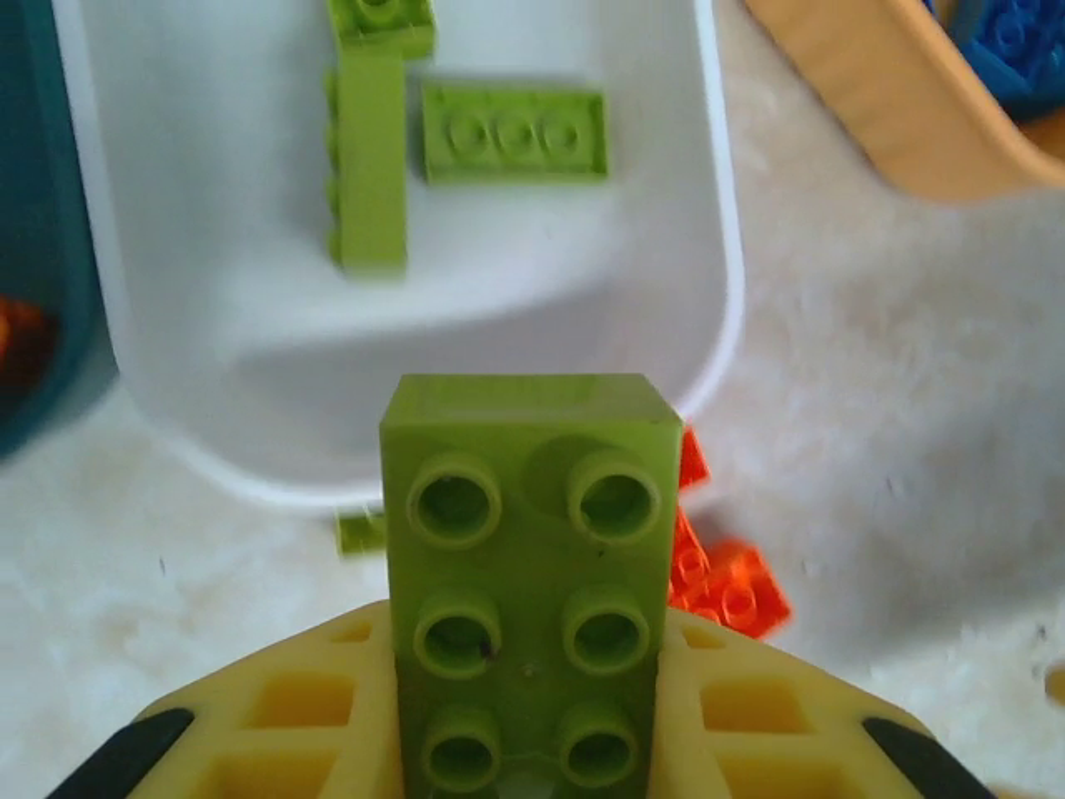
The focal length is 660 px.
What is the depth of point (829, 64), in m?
0.238
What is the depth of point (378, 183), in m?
0.192
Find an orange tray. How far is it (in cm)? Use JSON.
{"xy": [877, 59], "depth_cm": 21.7}
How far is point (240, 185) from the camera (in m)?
0.214
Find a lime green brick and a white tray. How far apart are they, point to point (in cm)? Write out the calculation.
Lime green brick: at (411, 34), depth ≈ 20.3 cm
White tray: at (263, 362), depth ≈ 21.7 cm
Offset across the image ≈ 11.4 cm
Depth offset = 21.7 - 20.3 = 1.4 cm
Distance = √(offset across the image² + depth offset²) = √(11.4² + 1.4²) = 11.5 cm
